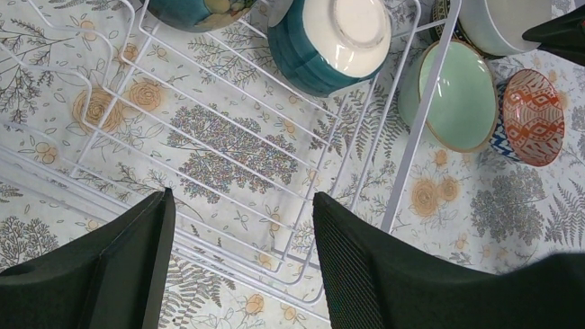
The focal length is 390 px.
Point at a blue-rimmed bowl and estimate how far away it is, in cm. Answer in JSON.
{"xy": [328, 17], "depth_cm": 31.3}
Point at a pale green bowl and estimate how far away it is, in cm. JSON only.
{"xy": [463, 113], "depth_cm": 43.4}
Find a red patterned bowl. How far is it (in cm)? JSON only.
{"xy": [529, 133], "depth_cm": 49.9}
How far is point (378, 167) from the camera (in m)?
0.428
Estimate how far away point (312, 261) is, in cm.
38.4
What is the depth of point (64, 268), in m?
0.073
